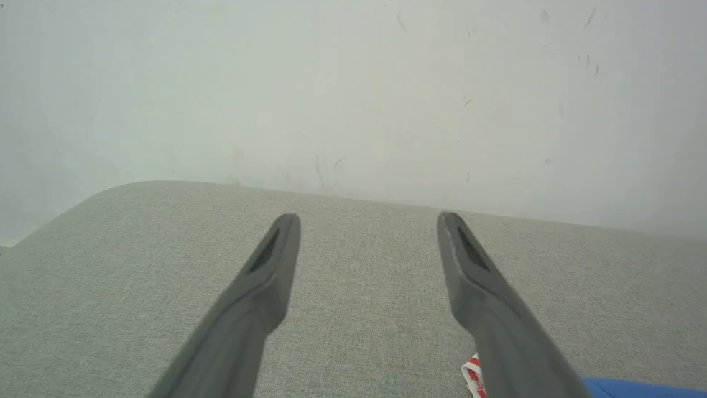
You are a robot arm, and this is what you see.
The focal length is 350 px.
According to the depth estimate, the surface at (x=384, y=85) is 55 centimetres from the camera.
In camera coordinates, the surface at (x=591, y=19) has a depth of 46 centimetres.
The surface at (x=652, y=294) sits 32 centimetres from the camera.
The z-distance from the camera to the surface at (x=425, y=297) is 32 centimetres.
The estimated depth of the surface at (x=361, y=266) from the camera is 36 centimetres.
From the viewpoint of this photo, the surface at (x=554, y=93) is 52 centimetres away.
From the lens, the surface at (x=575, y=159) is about 57 centimetres away.
